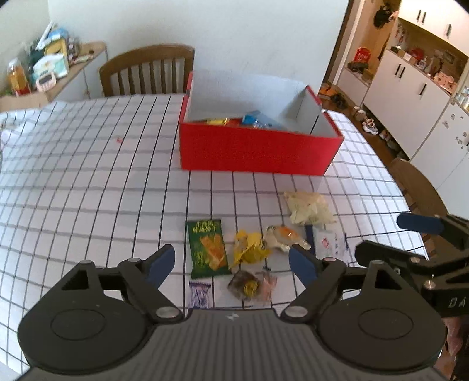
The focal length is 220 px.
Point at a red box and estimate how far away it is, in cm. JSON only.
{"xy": [255, 151], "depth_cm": 35.0}
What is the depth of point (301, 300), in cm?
6.5
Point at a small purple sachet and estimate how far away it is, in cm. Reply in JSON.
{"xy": [200, 294], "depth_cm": 26.2}
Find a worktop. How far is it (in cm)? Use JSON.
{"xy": [87, 181], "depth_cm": 34.1}
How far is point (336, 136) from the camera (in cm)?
35.3
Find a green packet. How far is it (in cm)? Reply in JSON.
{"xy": [207, 248], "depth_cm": 28.9}
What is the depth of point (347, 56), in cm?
223.8
